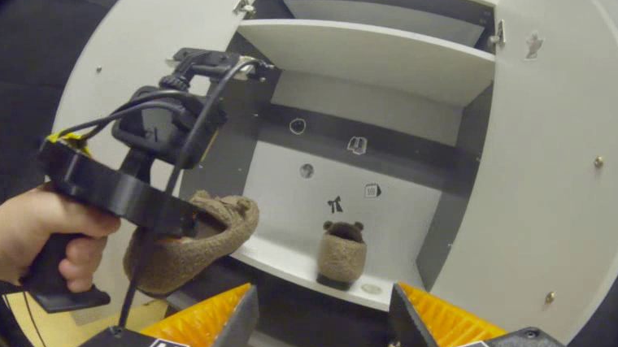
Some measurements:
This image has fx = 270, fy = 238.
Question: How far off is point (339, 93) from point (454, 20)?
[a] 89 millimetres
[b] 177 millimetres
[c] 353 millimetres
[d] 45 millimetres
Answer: [c] 353 millimetres

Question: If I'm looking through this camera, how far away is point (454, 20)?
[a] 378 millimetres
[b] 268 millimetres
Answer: [a] 378 millimetres

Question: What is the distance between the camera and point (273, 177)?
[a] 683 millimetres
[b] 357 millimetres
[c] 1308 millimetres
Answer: [a] 683 millimetres

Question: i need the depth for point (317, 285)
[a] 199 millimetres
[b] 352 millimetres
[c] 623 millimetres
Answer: [b] 352 millimetres

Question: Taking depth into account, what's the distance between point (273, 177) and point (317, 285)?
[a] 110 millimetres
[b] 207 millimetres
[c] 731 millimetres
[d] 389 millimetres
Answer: [d] 389 millimetres

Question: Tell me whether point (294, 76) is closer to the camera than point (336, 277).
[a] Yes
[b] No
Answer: [b] No

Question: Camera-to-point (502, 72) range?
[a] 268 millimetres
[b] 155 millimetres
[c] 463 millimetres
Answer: [a] 268 millimetres

